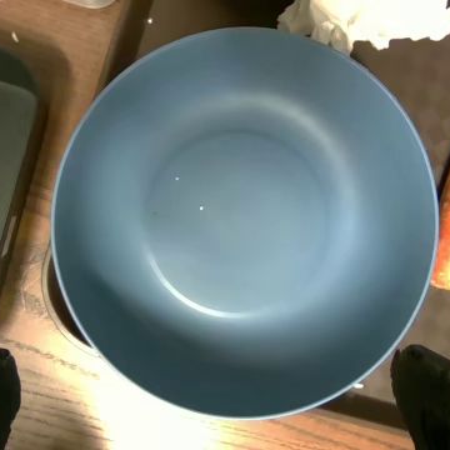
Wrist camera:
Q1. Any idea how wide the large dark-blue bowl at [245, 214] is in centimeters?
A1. About 19.8 centimetres

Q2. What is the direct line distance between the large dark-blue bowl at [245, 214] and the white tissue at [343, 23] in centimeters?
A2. About 12.5 centimetres

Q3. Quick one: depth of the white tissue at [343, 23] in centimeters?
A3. About 23.5 centimetres

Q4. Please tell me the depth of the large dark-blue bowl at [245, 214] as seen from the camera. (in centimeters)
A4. About 25.3 centimetres

